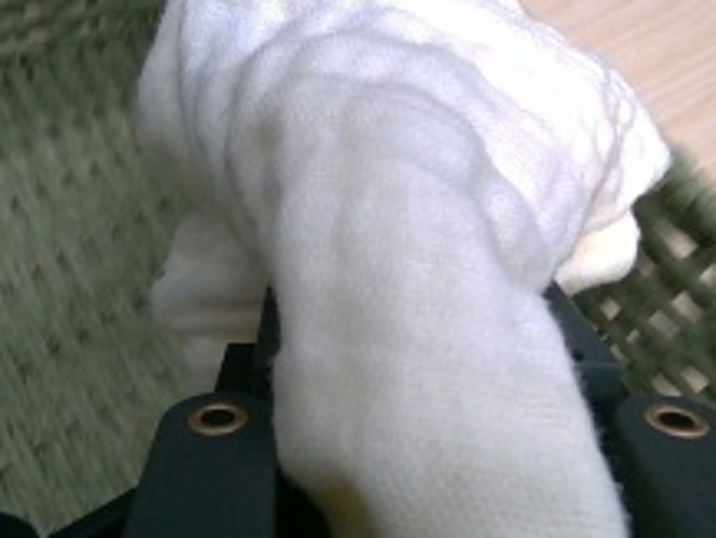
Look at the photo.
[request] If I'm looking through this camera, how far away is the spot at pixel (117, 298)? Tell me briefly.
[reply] Depth: 23.8 cm.
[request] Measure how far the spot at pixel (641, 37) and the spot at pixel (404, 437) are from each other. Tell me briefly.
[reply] That's roughly 33.7 cm.
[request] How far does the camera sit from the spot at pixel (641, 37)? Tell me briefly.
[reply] I'd estimate 34.7 cm.
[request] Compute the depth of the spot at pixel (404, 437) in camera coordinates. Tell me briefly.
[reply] 6.5 cm, roughly.
